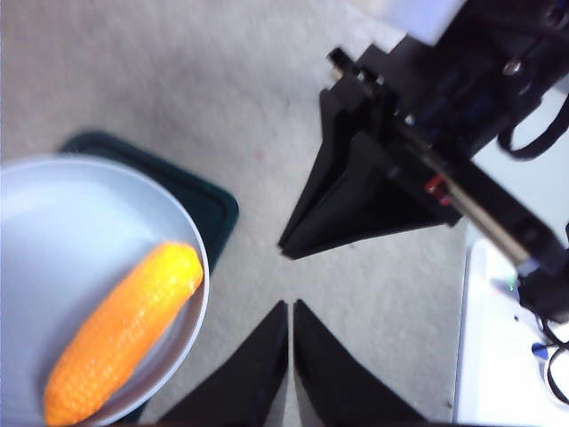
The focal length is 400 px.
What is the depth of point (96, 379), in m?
0.256
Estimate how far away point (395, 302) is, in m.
0.391
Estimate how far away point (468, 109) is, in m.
0.162
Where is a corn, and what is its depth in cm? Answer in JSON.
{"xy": [124, 334], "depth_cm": 26.8}
